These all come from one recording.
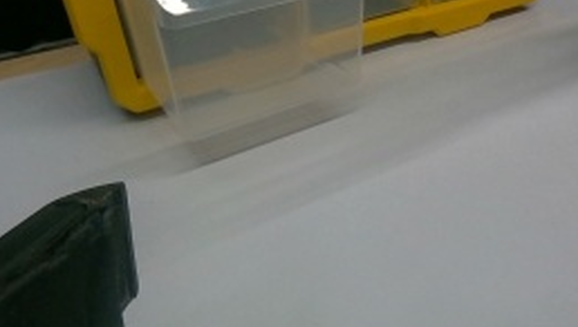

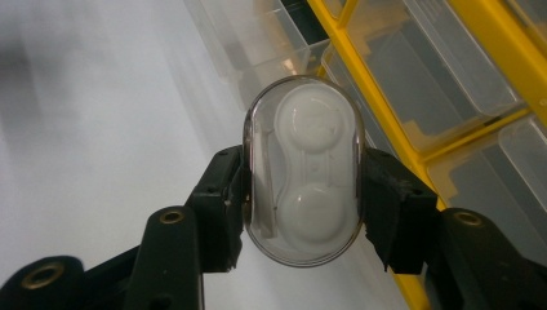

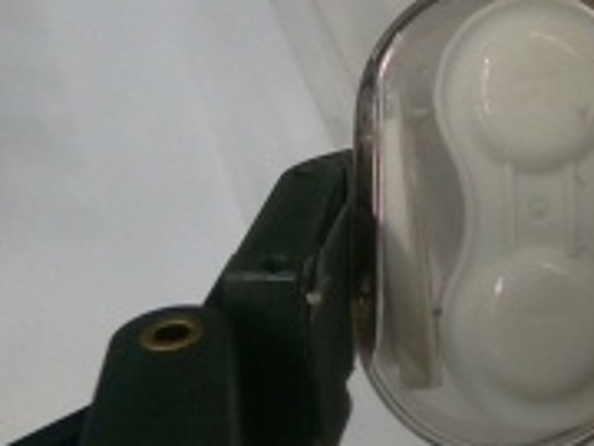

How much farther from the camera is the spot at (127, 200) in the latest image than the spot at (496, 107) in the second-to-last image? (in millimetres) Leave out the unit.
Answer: 193
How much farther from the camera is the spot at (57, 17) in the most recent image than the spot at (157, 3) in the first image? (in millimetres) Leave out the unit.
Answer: 133
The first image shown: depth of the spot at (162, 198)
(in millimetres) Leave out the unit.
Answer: 273
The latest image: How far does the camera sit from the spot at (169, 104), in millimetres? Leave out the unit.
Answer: 329
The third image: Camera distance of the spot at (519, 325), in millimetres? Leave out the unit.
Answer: 79
